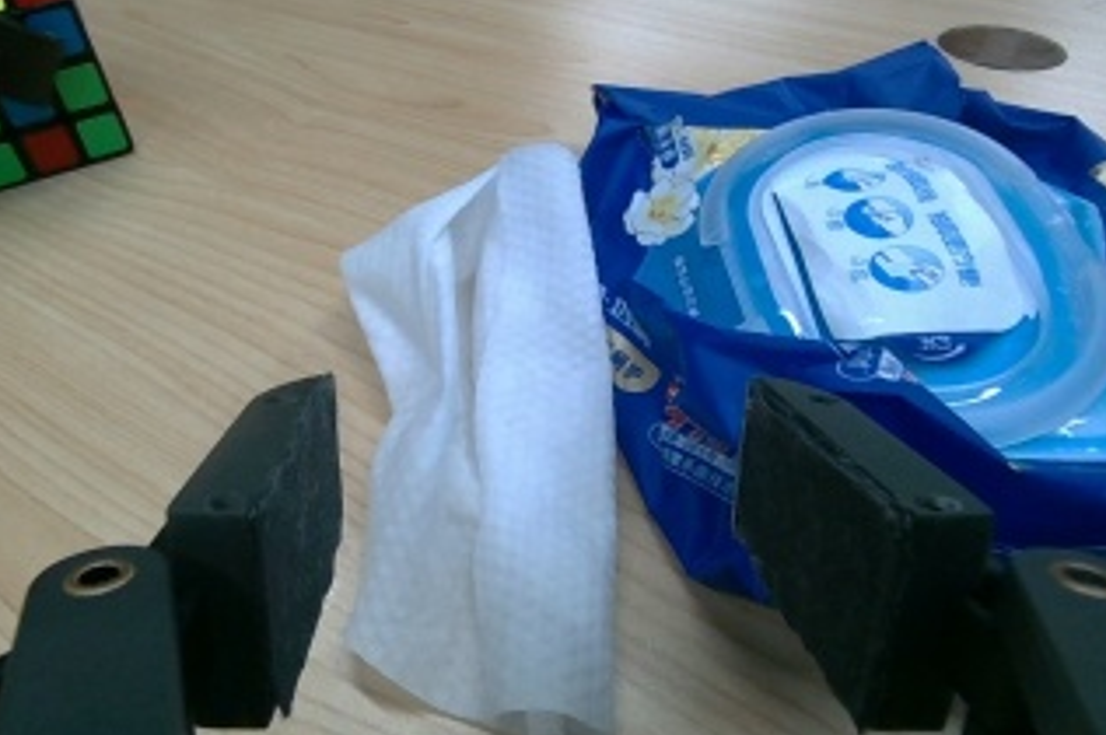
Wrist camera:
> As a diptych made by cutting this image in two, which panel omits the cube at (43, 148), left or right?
Right.
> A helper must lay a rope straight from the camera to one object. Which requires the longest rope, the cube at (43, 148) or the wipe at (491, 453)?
The cube.
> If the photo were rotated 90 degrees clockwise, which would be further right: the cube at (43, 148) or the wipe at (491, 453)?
The cube.
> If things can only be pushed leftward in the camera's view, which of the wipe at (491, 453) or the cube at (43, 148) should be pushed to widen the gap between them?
The cube.
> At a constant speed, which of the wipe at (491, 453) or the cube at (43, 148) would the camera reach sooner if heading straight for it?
The wipe.
